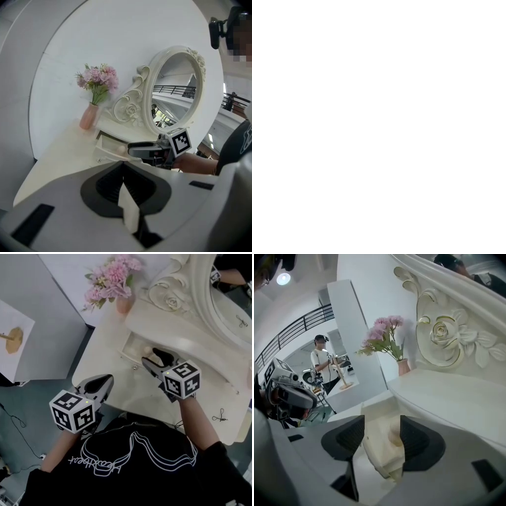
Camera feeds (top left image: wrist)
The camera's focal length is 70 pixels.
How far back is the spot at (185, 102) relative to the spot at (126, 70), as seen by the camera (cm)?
289.3 centimeters.

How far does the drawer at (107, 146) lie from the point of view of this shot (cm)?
30.5 centimeters.

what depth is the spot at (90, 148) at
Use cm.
26.2 centimeters.

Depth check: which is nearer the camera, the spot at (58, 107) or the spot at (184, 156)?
The spot at (184, 156).

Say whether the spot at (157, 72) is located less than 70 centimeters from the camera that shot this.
Yes.

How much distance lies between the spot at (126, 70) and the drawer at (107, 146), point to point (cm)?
37.2 centimeters.

